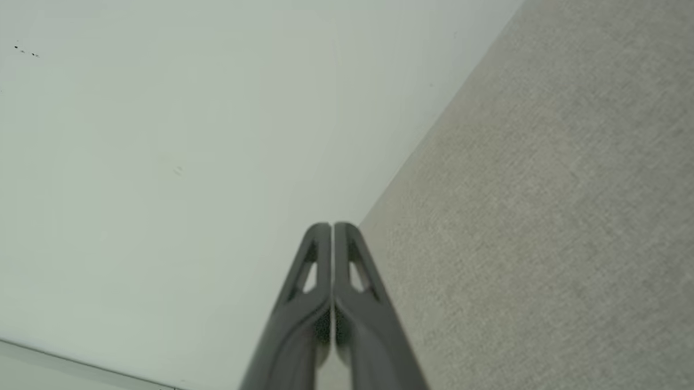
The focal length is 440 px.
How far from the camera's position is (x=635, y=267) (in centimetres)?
18.5

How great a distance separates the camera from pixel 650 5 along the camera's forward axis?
0.238m

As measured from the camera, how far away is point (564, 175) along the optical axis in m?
0.243

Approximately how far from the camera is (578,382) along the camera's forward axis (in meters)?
0.187

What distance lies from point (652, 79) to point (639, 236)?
8.3 centimetres

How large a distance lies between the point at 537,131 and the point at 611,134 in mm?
57

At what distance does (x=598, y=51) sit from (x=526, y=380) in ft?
0.626

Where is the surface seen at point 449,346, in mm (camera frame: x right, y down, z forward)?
(63, 93, 267)

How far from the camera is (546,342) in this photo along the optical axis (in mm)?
208

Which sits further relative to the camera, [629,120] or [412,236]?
[412,236]

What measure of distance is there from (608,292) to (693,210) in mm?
47

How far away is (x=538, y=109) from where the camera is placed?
288 millimetres

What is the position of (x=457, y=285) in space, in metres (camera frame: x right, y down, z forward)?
(0.072, 0.059, 0.286)

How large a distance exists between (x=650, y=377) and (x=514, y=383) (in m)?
0.065

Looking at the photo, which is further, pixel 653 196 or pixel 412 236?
pixel 412 236

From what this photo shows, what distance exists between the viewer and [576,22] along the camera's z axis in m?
0.293

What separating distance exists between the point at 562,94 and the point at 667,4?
0.066 meters

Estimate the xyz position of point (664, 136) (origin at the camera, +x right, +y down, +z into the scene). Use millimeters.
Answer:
(143, -26, 199)

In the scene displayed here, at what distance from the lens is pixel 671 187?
0.187 meters

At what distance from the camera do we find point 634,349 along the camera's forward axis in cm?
17.2
